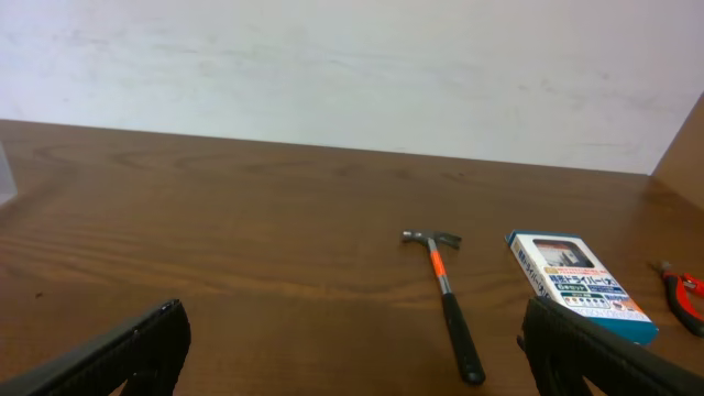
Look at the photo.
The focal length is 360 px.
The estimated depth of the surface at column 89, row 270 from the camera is 0.33 m.
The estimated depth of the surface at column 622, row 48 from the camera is 0.54 m.
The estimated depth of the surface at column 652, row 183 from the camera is 0.61 m.
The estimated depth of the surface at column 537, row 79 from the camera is 0.56 m.
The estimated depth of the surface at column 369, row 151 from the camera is 0.62 m.
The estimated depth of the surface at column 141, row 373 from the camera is 0.08 m.
